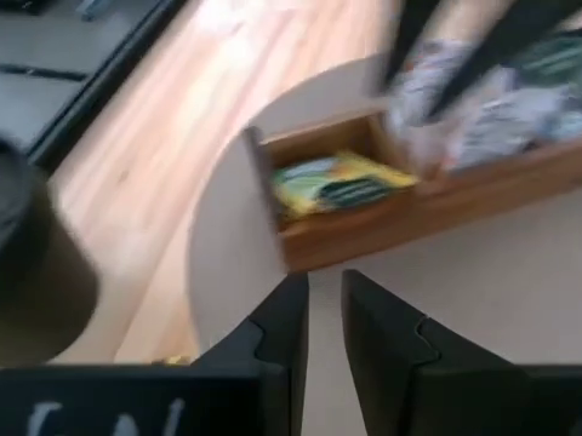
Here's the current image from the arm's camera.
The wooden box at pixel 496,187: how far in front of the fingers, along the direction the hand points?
approx. 12.4cm
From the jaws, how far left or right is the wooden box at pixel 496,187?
right: 10.9cm
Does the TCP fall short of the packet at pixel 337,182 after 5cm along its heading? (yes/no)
yes
